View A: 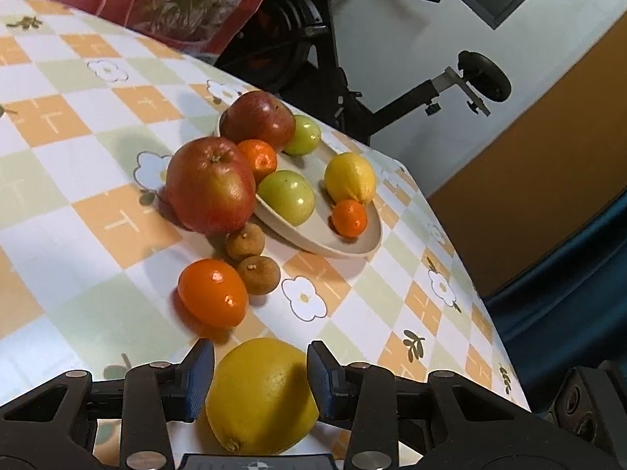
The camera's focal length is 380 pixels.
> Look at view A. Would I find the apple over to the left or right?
left
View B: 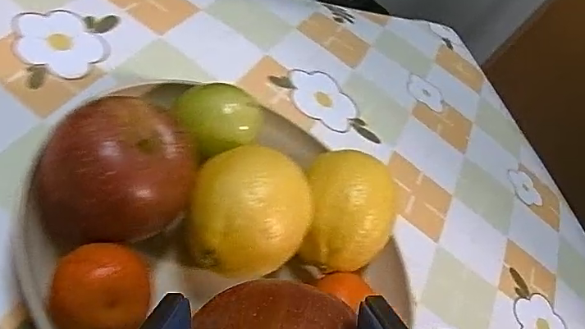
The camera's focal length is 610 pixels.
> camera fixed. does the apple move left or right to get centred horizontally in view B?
right
